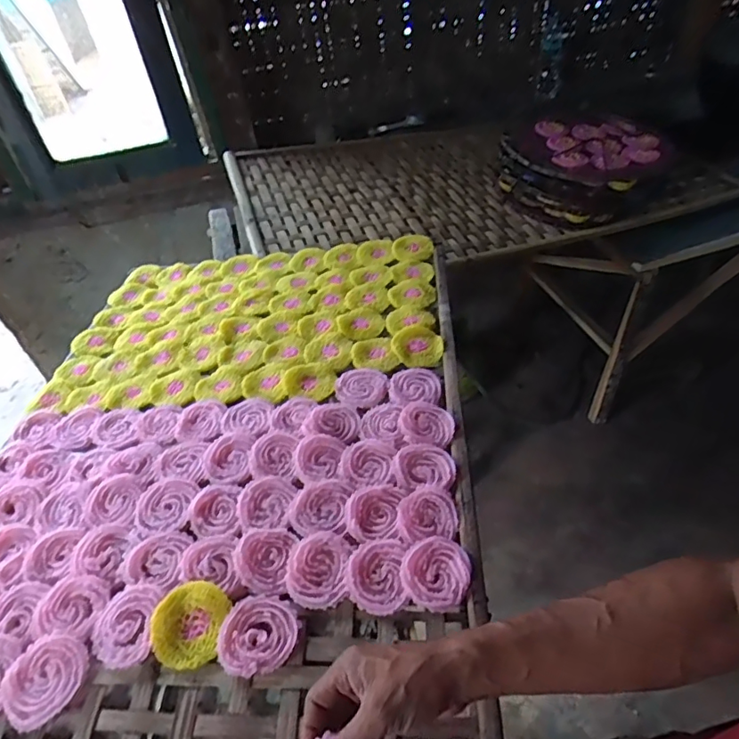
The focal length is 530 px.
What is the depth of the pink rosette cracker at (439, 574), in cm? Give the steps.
Edge pixels: (435, 536), (435, 612)
Real span ≈ 7.8 cm
Span in pixels = 612 - 536 = 76 px
Depth = focal length * real span / span in pixels = 530 * 7.8 / 76 = 54.4 cm
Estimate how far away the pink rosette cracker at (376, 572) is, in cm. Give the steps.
Edge pixels: (378, 539), (378, 616)
Real span ≈ 8.0 cm
Span in pixels = 616 - 539 = 77 px
Depth = focal length * real span / span in pixels = 530 * 8.0 / 77 = 55.1 cm
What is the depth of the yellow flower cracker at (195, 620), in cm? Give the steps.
Edge pixels: (190, 581), (190, 670)
Real span ≈ 8.9 cm
Span in pixels = 670 - 581 = 89 px
Depth = focal length * real span / span in pixels = 530 * 8.9 / 89 = 53.0 cm
